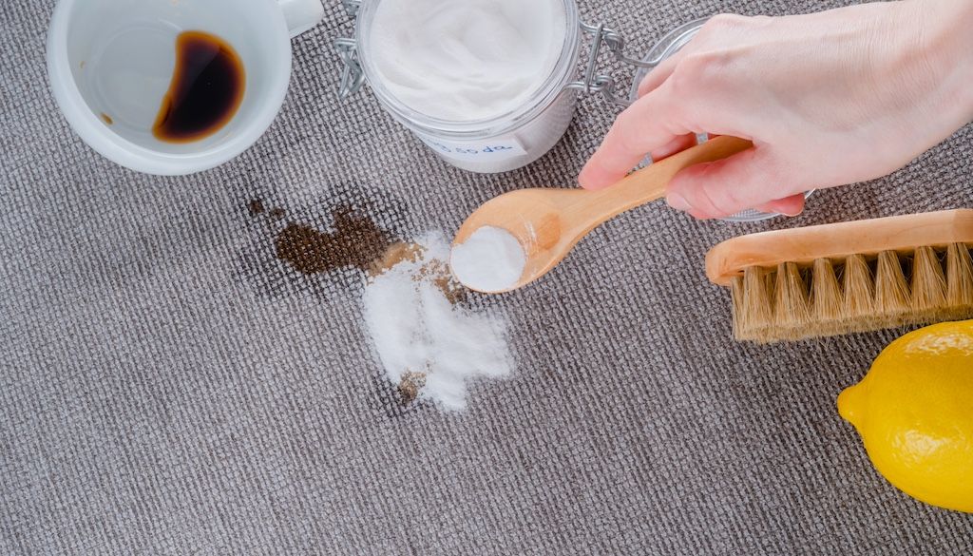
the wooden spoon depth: 46 centimeters
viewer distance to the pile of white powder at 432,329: 51 centimeters
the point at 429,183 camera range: 51 centimeters
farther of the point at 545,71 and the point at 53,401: the point at 53,401
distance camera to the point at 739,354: 50 centimeters
